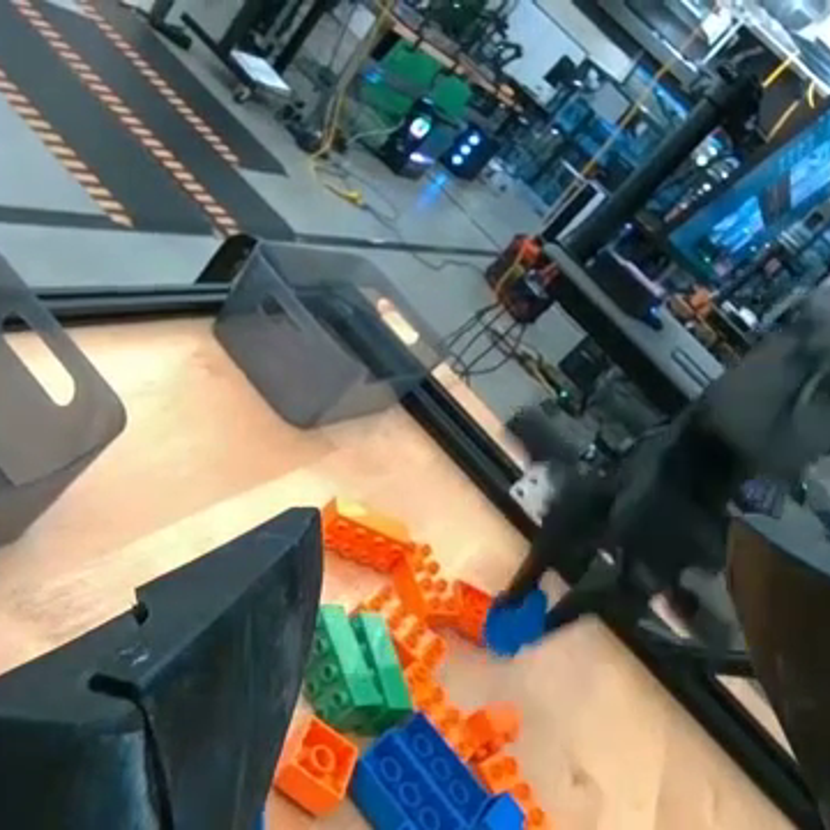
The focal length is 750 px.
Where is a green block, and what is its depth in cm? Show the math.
Location: (370, 623)
Edges: (373, 614), (393, 725)
Span in pixels = √((393 - 373)² + (725 - 614)²) = 113 px
True span ≈ 6.6 cm
Distance from the camera = focal length · true span / span in pixels = 750 · 6.6 / 113 = 43.8 cm
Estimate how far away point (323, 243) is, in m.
3.49
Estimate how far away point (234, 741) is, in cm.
7.7
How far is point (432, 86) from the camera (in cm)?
476.4
